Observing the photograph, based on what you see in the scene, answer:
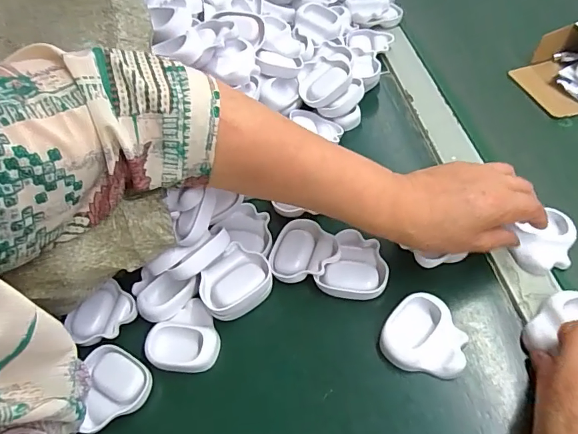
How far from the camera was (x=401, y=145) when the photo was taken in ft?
1.626

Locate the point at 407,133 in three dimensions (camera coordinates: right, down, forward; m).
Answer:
(0.135, -0.097, 0.501)

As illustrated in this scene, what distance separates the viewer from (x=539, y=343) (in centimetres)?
33.6

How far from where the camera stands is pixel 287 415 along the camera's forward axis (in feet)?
1.115

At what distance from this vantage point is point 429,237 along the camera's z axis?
0.331 m

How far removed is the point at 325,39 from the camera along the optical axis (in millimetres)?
540

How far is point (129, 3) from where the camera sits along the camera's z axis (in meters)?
0.391

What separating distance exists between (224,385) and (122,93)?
0.240 metres

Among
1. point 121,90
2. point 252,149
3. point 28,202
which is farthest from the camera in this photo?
point 252,149

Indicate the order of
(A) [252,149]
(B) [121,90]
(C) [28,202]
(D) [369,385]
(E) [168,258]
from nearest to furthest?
(C) [28,202] → (B) [121,90] → (A) [252,149] → (D) [369,385] → (E) [168,258]

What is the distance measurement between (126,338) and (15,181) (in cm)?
19.1

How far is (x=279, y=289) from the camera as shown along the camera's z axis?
0.398m

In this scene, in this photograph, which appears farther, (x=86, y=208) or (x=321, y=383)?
(x=321, y=383)

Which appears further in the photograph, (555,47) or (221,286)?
(555,47)

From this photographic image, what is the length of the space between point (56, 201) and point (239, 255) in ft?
0.563

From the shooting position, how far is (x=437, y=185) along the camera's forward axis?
13.21 inches

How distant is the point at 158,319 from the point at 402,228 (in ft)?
0.729

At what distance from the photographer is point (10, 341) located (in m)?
0.228

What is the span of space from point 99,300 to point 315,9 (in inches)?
16.96

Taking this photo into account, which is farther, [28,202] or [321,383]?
[321,383]

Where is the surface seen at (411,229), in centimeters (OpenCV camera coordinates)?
(9.0, 0.8, 32.8)

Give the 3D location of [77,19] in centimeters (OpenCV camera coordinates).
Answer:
(-19.3, -18.1, 37.7)

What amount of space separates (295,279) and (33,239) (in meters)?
0.213
